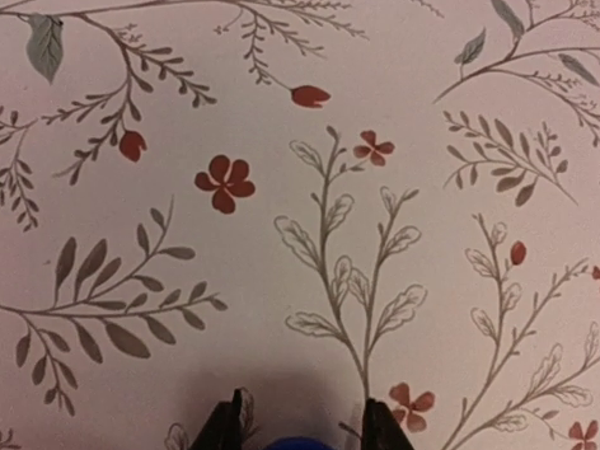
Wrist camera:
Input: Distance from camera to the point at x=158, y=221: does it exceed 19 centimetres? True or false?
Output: False
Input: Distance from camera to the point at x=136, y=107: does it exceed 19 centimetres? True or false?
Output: False
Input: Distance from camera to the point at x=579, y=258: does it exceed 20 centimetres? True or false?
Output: False
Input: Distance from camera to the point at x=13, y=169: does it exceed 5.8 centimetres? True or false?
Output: True
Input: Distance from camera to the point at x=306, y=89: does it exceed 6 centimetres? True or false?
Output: True
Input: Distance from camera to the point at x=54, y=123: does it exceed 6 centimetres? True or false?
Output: True
